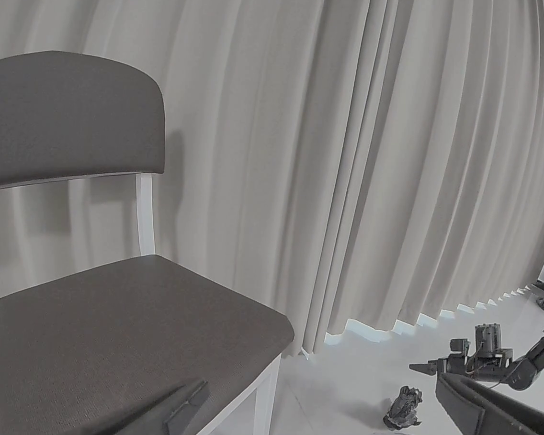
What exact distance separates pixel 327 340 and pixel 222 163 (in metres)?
0.781

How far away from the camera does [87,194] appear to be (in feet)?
1.611

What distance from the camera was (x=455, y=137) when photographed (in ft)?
2.756

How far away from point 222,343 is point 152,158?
1.239 feet

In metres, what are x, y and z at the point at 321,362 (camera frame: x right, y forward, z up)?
(0.167, 0.784, -0.522)

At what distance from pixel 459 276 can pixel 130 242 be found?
1493 millimetres

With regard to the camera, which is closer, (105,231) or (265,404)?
(265,404)

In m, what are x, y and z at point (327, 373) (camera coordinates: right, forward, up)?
(0.181, 0.732, -0.536)

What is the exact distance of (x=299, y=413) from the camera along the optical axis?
57.2 centimetres

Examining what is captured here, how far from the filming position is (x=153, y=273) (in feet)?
1.379

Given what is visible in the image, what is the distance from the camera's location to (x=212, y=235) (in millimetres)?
627

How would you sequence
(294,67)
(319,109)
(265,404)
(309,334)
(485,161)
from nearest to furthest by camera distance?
(265,404) → (294,67) → (319,109) → (309,334) → (485,161)

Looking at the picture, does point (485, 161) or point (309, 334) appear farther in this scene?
point (485, 161)

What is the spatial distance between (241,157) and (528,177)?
5.576 ft

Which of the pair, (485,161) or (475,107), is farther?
(485,161)

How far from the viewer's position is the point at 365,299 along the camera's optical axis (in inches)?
37.80

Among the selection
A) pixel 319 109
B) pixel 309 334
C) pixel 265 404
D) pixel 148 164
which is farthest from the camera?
pixel 309 334

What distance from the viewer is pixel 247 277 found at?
72.4 centimetres

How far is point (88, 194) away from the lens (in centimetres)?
49.3

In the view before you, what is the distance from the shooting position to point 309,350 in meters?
0.783

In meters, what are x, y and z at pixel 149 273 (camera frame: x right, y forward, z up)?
(-0.220, 0.418, -0.092)

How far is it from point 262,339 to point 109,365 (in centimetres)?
17.7

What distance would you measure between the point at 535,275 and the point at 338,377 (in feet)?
8.805
